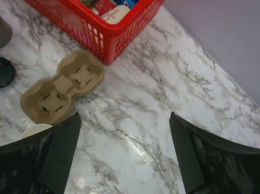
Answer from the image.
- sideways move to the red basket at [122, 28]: 0.3 in left
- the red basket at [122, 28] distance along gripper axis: 6.6 in
